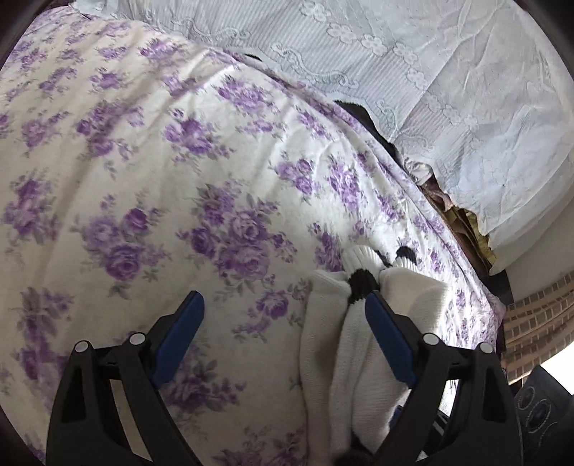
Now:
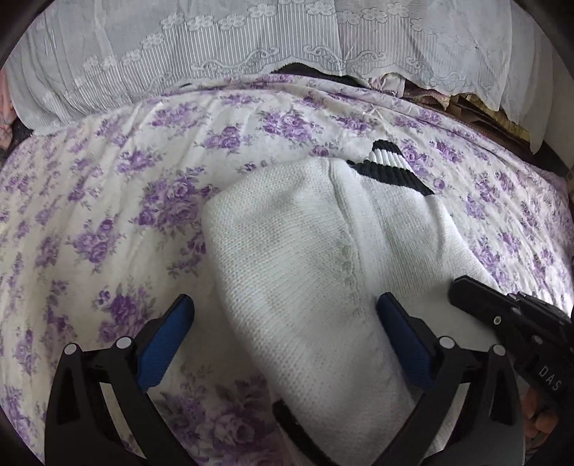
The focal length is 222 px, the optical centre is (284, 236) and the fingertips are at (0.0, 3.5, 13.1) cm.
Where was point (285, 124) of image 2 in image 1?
[344, 184]
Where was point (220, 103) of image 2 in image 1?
[295, 117]
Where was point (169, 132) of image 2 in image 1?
[237, 117]
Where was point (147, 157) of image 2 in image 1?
[207, 139]
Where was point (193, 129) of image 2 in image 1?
[267, 137]
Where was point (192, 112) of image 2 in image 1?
[266, 108]
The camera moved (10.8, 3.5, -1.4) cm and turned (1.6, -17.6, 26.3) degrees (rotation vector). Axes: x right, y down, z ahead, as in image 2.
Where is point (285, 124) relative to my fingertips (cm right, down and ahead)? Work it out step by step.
Match in image 1: (344, 184)
Lens distortion: small
Corrected for the turn = (344, 184) rotated by (-1.6, 17.6, -26.3) degrees = (389, 144)
Parallax in x = 389 - 285 = 104 px
Pixels from centre = 389 - 284 = 105 px
Depth = (focal length * move right - pixels from centre * move ahead) / parallax = (222 * 10.8 - 105 * (-1.4)) / 104 = (2397.6 - (-147)) / 104 = 2544.6 / 104 = 24.5 cm
Right of the camera ≈ 0.0 cm
Down from the camera ≈ -13.6 cm
From the fingertips = (right, down, depth) - fingertips = (0.0, -13.6, 24.5) - (0.0, 3.5, 13.1) = (0.0, -17.1, 11.4) cm
Would closing now pinch that exact spot? no
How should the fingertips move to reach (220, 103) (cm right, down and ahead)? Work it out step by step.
Match in image 1: (295, 117)
Lens distortion: too large to triangulate
Depth by eye ≈ 25.2 cm
Right of the camera ≈ -8.8 cm
Down from the camera ≈ -18.0 cm
From the fingertips = (right, down, depth) - fingertips = (-8.8, -18.0, 25.2) - (0.0, 3.5, 13.1) = (-8.8, -21.5, 12.1) cm
Would closing now pinch that exact spot? no
